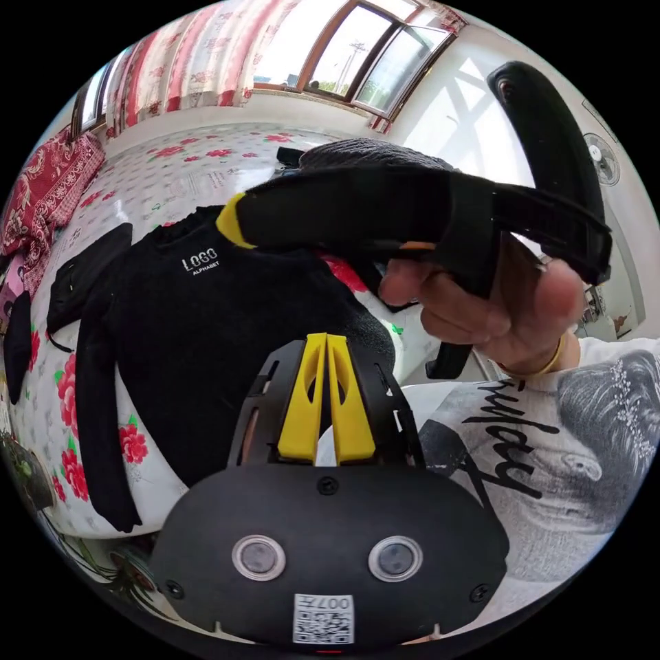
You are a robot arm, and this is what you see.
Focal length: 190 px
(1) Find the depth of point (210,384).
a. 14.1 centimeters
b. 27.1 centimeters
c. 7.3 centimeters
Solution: b. 27.1 centimeters
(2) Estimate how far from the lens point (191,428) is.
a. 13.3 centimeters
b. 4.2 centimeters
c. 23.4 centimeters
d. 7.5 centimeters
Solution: c. 23.4 centimeters
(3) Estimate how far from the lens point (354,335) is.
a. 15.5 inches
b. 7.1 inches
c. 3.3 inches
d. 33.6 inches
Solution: a. 15.5 inches
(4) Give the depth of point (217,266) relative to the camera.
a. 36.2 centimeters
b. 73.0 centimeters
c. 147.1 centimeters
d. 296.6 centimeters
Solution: a. 36.2 centimeters
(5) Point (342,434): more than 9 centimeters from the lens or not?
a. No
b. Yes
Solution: a. No
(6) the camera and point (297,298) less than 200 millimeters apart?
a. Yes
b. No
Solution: b. No
